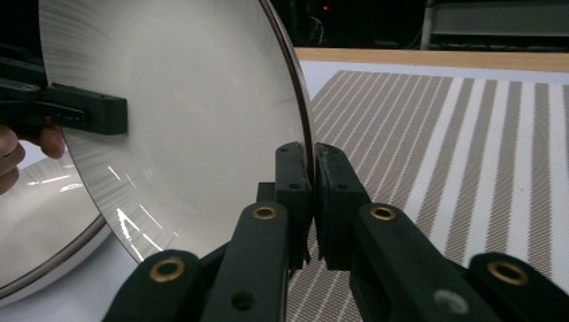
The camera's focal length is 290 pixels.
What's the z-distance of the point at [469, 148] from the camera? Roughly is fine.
259 mm

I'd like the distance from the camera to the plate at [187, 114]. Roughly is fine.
164 mm

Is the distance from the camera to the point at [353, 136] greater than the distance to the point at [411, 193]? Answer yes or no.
yes

